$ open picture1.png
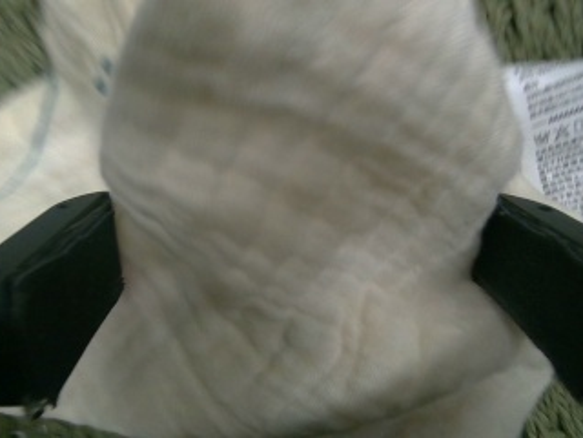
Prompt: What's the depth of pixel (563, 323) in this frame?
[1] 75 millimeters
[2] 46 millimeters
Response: 1

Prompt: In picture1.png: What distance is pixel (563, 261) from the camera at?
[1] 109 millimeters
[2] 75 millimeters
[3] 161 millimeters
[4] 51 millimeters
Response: 2

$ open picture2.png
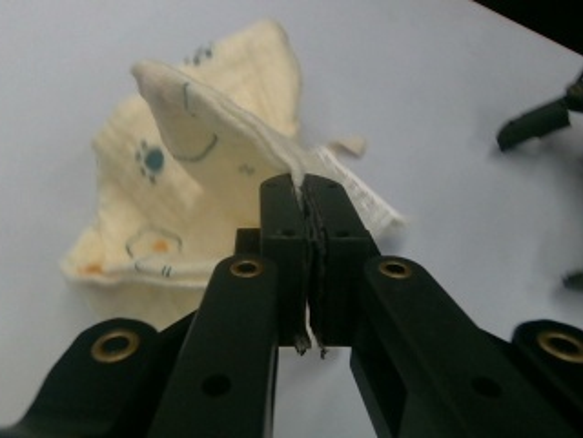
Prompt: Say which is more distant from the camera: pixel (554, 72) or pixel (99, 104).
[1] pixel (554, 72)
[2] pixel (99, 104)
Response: 1

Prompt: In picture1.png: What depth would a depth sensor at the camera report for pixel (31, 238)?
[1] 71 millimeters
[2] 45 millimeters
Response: 1

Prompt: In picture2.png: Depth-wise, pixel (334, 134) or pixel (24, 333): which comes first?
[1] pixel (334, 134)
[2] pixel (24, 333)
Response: 2

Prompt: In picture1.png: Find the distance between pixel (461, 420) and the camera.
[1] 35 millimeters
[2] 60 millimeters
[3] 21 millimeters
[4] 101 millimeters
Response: 4

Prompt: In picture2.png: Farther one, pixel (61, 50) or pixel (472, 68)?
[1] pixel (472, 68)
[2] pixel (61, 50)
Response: 1

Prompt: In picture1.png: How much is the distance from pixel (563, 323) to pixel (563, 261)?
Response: 11 millimeters.

